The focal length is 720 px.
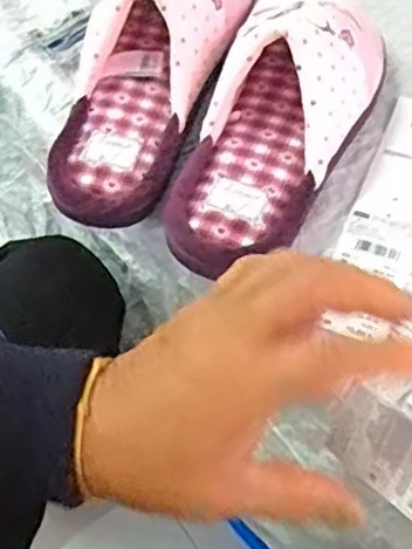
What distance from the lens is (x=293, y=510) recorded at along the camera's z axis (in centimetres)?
30.2

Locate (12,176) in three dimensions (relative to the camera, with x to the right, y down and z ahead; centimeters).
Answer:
(-16.9, -8.6, 61.5)

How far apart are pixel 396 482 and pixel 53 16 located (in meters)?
0.412

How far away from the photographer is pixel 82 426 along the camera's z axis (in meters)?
0.297

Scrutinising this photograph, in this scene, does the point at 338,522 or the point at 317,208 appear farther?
the point at 317,208

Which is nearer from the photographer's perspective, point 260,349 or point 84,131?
point 260,349

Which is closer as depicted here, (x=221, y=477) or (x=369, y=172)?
(x=221, y=477)

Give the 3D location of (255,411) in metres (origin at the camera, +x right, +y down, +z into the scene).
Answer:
(0.019, 0.052, 0.281)

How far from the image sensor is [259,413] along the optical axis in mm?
282

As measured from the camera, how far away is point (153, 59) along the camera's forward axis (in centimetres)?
47.3

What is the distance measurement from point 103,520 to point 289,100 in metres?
0.585

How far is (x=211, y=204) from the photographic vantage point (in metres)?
0.425

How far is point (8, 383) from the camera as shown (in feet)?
1.045

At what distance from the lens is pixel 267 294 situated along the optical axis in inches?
11.63

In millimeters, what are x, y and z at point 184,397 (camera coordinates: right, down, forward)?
(-9, 49, 289)

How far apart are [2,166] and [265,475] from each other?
417 mm

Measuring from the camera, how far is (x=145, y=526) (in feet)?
2.809

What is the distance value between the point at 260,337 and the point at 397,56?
313 mm

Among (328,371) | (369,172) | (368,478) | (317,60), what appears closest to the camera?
(328,371)

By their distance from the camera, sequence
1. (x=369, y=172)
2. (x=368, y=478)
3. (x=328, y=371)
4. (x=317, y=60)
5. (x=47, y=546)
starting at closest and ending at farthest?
1. (x=328, y=371)
2. (x=368, y=478)
3. (x=317, y=60)
4. (x=369, y=172)
5. (x=47, y=546)

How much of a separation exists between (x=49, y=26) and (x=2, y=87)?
6.0 cm

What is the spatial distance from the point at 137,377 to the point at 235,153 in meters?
0.188

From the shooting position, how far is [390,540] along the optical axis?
0.421 metres
